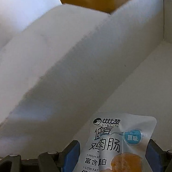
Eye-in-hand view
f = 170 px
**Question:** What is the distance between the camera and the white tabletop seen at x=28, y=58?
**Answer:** About 33.8 centimeters

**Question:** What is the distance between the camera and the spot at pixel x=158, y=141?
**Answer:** About 18.1 centimeters

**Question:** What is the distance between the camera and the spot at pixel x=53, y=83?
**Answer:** About 15.5 centimeters

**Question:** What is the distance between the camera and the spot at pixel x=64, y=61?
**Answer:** About 15.1 centimeters

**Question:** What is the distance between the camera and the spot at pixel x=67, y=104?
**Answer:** About 18.1 centimeters

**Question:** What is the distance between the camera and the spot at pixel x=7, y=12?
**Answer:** About 89.6 centimeters

